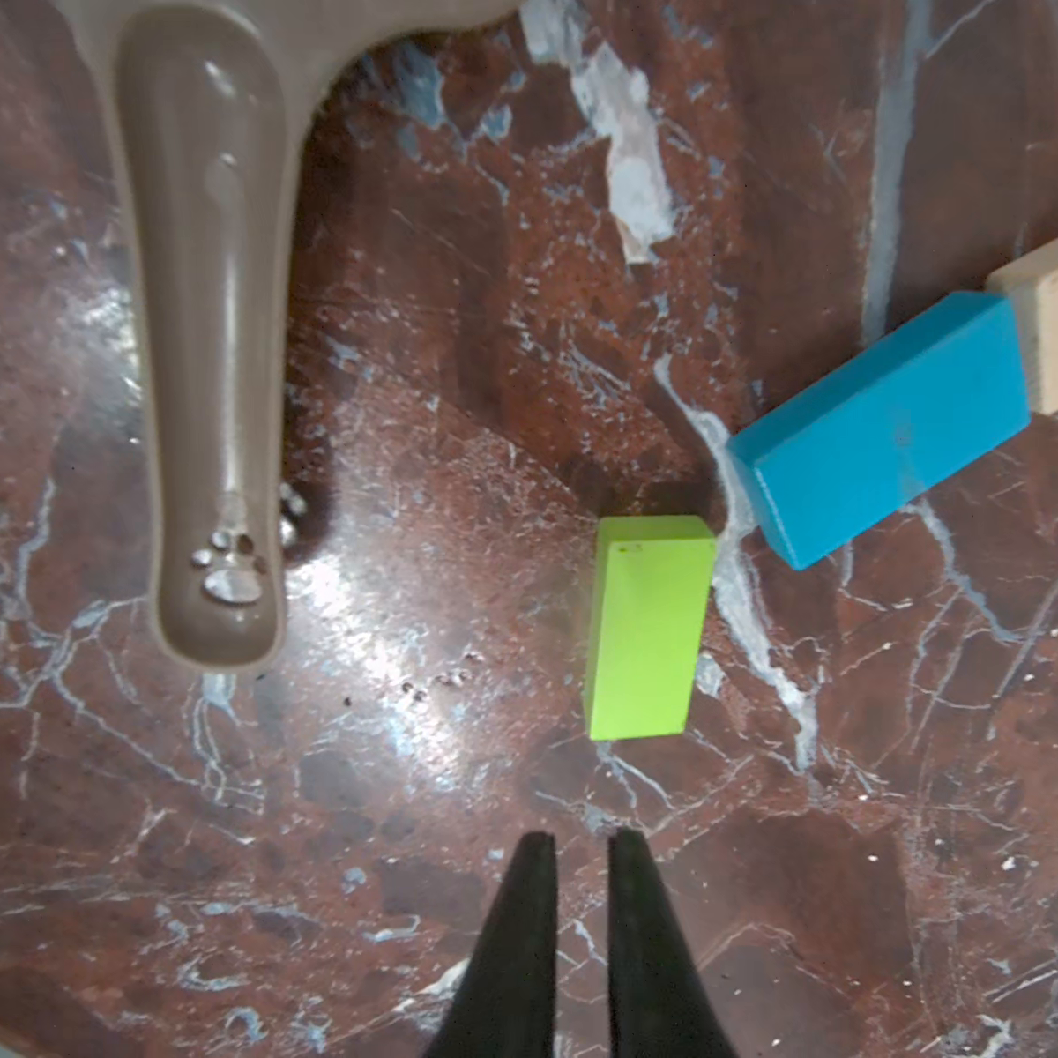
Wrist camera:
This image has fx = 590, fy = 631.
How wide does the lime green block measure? approximately 26 mm
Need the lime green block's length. approximately 52 mm
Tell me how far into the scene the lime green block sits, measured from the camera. approximately 133 mm
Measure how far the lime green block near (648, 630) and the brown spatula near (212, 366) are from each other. approximately 94 mm
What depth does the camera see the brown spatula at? approximately 88 mm
